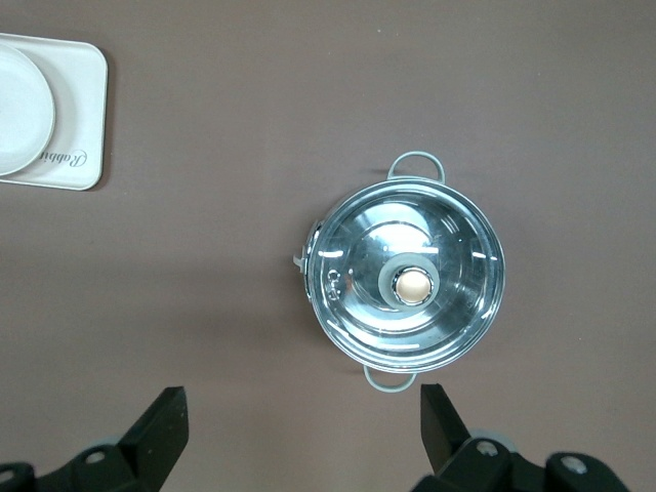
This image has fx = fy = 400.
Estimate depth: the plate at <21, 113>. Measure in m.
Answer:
Estimated at 0.605 m.
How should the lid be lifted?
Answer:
By its central knob
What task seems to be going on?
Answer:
Possibly reaching for the pot or its lid
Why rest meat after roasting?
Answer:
Resting helps the meat keep its juices when it is cut.
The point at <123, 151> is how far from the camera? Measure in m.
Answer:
About 0.611 m from the camera.
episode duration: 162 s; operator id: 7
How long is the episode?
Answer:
The episode lasts 162 seconds.
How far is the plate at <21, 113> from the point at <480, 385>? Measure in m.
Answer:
About 0.831 m.
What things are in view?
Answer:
Lidded pot, white plate, white tray, black gripper fingers
